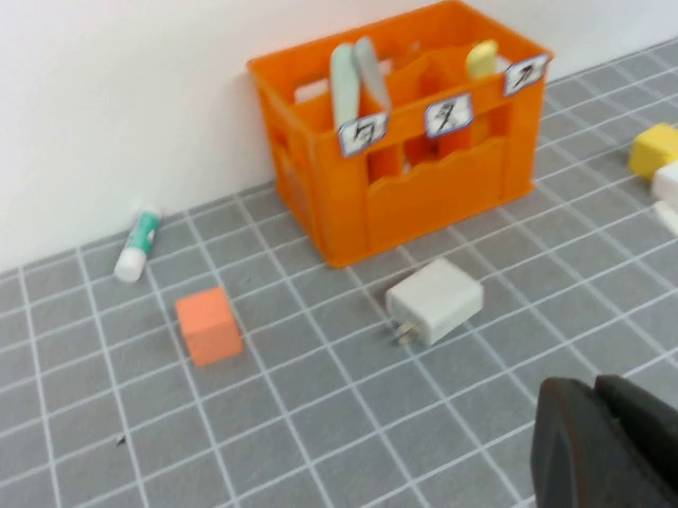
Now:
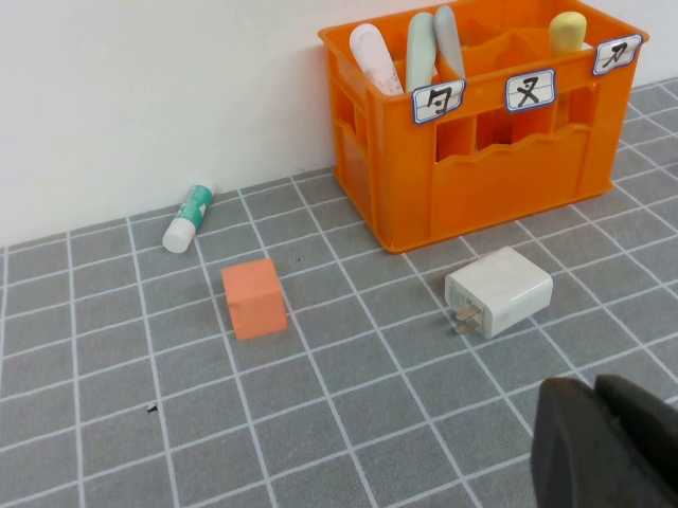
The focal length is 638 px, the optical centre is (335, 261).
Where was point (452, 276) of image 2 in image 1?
[392, 291]
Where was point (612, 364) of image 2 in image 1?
[540, 362]
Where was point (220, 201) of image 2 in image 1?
[169, 224]
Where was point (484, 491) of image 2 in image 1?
[431, 492]
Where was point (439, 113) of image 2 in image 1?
[365, 145]
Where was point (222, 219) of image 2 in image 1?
[172, 242]
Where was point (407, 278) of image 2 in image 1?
[352, 292]
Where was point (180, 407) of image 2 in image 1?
[147, 437]
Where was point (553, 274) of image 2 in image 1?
[484, 278]
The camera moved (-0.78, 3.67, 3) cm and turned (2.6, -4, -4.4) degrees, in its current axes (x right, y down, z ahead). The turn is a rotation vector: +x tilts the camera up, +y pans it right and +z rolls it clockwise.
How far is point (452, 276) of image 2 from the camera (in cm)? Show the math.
Match in image 1: (392, 291)
Lens distortion: small
Without the rotation = (392, 291) rotated by (-2.6, 4, 4.4) degrees = (434, 327)
Disparity in y = 327 - 276 = 51 px
Pixels from centre = 327 - 261 = 66 px
Depth = (focal length · move down - pixels from centre · move ahead) / disparity = (638 · 3.67 - 66 · 3) / 51 = (2341.46 - 198) / 51 = 2143.46 / 51 = 42.0 cm
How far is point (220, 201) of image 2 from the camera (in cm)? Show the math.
Match in image 1: (169, 224)
Lens distortion: small
Without the rotation = (169, 224) rotated by (-2.6, 4, 4.4) degrees = (218, 243)
Disparity in y = 243 - 201 = 42 px
Pixels from centre = 243 - 261 = -18 px
Depth = (focal length · move down - pixels from centre · move ahead) / disparity = (638 · 3.67 - (-18) · 3) / 42 = (2341.46 - (-54)) / 42 = 2395.46 / 42 = 57.0 cm
